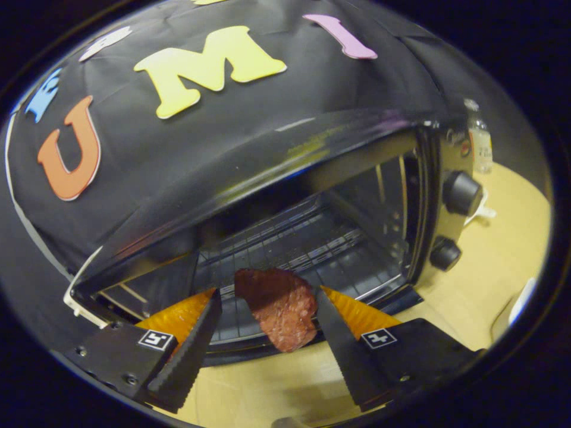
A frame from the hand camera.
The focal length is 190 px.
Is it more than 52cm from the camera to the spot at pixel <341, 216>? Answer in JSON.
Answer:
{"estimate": false}
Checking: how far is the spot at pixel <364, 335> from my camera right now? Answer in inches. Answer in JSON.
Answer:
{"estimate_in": 2.7}
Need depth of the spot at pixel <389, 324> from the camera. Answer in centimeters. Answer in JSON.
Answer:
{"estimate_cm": 8.0}
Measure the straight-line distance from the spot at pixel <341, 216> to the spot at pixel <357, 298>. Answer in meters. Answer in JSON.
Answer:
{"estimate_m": 0.134}
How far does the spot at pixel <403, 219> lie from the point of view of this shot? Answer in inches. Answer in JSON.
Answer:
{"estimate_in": 5.1}
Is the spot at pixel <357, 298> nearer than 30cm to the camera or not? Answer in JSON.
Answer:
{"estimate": true}
